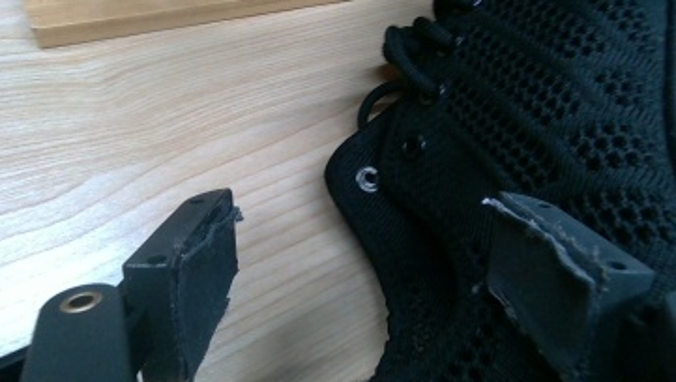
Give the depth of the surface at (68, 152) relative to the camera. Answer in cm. Its depth is about 14.8 centimeters.
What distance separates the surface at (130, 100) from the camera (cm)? It's about 16.7 centimeters away.
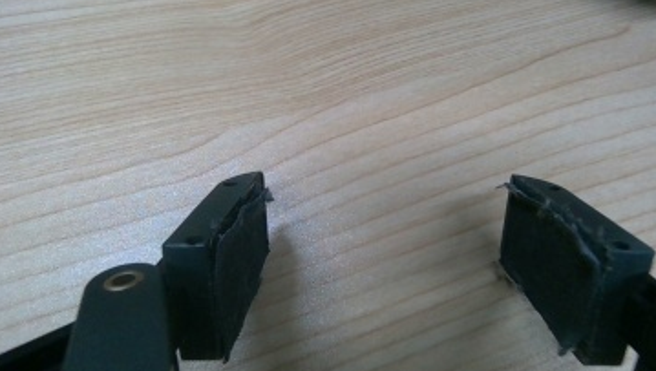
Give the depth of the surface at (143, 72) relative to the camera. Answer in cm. Its depth is about 14.3 centimeters.
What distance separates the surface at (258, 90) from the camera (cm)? It's about 13.7 centimeters away.
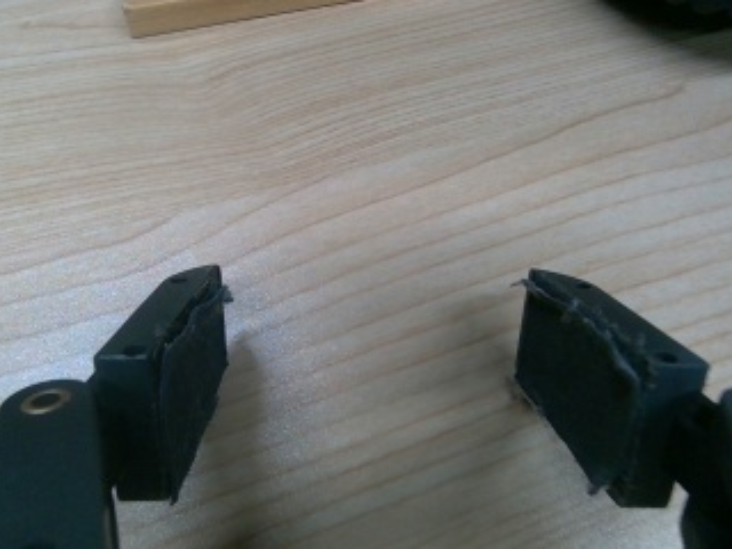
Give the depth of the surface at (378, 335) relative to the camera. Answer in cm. Its depth is about 11.2 centimeters.
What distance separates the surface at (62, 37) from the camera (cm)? It's about 15.4 centimeters away.
